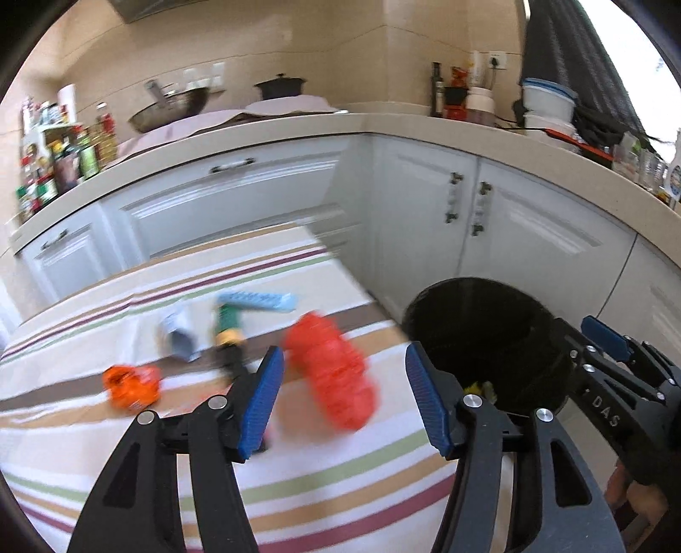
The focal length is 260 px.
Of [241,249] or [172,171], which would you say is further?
[172,171]

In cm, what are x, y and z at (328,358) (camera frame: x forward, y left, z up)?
(15.9, 1.0, -4.6)

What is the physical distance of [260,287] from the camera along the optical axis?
0.293 m

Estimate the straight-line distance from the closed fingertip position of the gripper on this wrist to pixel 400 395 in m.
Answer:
0.081

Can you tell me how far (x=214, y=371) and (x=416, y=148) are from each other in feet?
2.059

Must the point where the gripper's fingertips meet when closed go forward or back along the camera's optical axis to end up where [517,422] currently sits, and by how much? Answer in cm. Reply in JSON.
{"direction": "back", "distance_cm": 6.5}

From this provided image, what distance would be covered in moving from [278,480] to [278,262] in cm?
26.1

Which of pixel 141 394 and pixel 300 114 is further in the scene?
pixel 300 114

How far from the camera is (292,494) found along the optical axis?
0.122 meters

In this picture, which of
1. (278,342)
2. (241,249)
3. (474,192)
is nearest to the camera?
(278,342)

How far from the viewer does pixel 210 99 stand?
0.808 metres

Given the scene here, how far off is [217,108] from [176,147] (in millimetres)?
602

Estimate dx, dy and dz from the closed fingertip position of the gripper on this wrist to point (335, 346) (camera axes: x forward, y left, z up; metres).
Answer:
(0.039, 0.006, -0.006)

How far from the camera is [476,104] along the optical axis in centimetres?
65.5

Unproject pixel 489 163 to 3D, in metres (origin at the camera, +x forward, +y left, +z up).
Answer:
(0.408, -0.280, 0.236)

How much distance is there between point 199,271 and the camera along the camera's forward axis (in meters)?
0.327

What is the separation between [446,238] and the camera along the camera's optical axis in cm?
59.0

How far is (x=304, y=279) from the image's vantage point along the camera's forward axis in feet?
0.988

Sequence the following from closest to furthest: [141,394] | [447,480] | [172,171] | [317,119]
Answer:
[447,480], [141,394], [172,171], [317,119]

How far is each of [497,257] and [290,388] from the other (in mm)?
477

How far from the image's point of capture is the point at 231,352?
0.640 feet

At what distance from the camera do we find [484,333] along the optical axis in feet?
1.367

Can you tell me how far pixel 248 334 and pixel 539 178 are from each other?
1.595 ft

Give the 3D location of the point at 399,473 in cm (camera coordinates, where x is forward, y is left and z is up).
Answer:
(13.2, -3.5, -11.9)

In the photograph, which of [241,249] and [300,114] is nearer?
[241,249]

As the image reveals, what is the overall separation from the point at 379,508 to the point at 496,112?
1161mm

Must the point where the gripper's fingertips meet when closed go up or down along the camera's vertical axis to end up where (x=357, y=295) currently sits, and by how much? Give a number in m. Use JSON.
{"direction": "up", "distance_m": 0.025}
